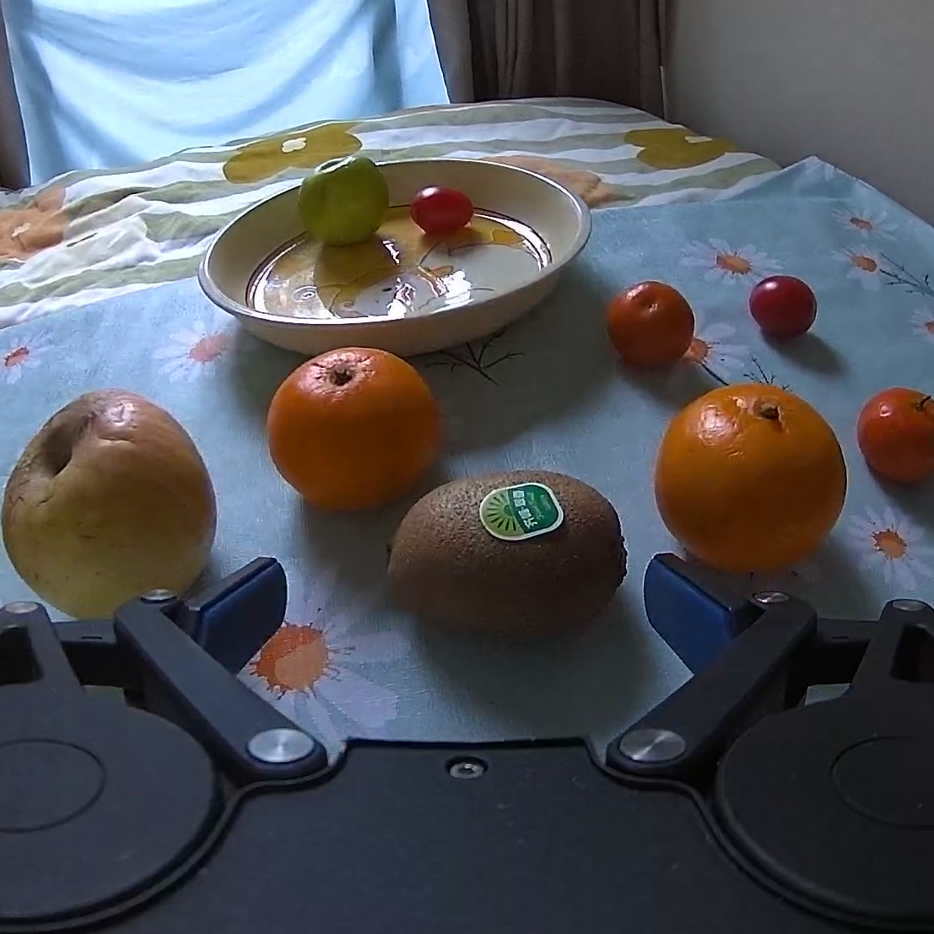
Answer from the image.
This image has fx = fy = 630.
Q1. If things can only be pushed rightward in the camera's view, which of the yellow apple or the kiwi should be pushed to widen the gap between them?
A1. The kiwi

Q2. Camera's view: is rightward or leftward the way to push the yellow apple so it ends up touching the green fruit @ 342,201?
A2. Rightward

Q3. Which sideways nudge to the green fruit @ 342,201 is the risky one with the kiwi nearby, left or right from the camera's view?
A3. Right

